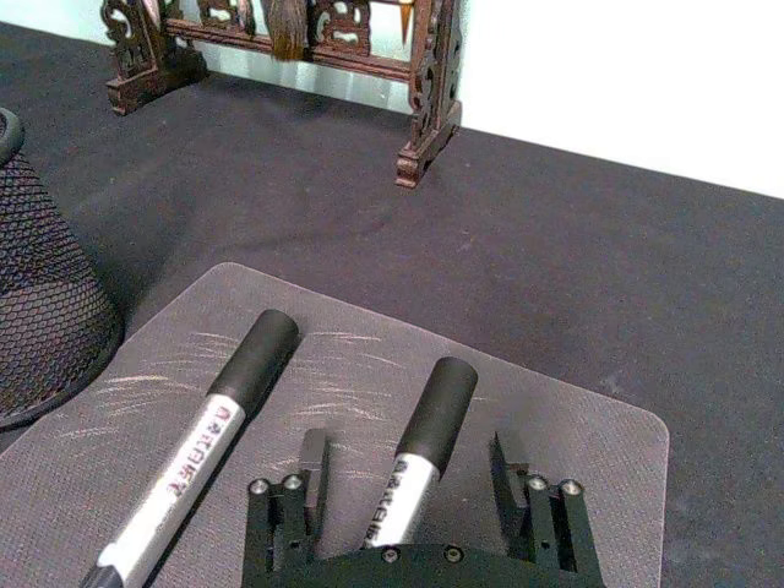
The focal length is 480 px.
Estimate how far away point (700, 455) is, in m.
0.186
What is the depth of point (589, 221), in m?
0.294
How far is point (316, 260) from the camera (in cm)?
26.3
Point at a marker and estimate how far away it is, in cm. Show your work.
Pixel: (238, 392)
Edge pixels: (176, 446), (212, 470)
Span in the image = sqrt((212 - 176)^2 + (470 - 446)^2) = 43 px
Actual span: about 1.5 cm
Distance = focal length * actual span / span in the image = 480 * 1.5 / 43 = 16.7 cm
